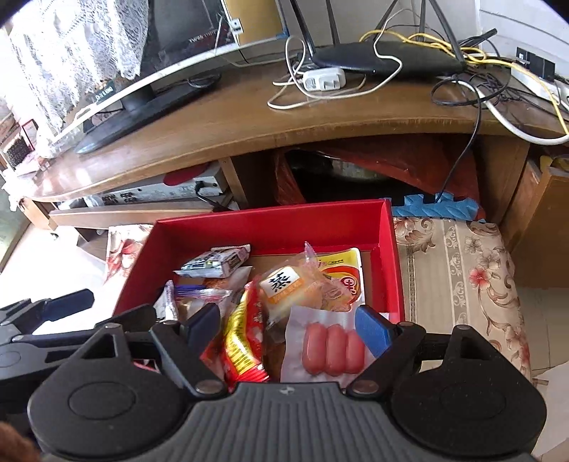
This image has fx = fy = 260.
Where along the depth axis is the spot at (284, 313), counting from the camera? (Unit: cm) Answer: It's 22.4 centimetres away.
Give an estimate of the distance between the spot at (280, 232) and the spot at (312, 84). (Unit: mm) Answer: It comes to 208 millimetres.
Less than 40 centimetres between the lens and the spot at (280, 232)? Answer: Yes
